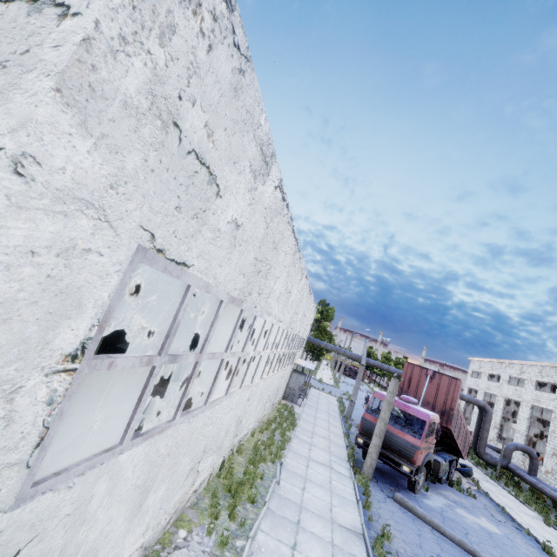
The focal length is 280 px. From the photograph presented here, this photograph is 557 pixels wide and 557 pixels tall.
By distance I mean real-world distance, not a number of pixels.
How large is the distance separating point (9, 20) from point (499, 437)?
1802 inches

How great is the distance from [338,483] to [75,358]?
12.5 meters

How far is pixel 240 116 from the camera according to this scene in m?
3.77

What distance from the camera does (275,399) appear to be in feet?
58.5

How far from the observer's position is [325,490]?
34.0ft

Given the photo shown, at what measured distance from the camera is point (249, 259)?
226 inches

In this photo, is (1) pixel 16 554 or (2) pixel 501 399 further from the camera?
(2) pixel 501 399

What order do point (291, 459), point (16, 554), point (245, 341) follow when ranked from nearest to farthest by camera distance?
point (16, 554)
point (245, 341)
point (291, 459)

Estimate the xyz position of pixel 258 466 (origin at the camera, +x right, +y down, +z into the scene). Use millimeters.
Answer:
(-690, 6353, 9391)

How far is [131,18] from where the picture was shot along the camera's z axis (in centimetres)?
202

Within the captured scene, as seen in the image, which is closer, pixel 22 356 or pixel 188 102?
pixel 22 356

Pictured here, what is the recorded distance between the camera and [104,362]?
9.41 ft

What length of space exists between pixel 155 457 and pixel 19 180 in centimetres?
452

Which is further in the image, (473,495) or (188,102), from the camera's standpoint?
(473,495)

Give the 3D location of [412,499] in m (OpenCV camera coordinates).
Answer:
(6.04, 9.91, 12.51)

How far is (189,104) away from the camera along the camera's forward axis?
9.21 ft

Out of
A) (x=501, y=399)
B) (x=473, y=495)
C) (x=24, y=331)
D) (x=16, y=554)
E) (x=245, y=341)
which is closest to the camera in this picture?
(x=24, y=331)

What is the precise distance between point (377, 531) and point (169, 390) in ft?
34.6

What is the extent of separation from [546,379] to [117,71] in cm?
4006

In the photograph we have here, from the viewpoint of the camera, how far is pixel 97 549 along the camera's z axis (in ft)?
12.4

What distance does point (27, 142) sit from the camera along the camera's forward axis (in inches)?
65.7

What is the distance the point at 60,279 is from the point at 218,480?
8.92 metres

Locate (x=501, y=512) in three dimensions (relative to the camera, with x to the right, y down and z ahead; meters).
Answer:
(11.90, 12.46, 14.85)
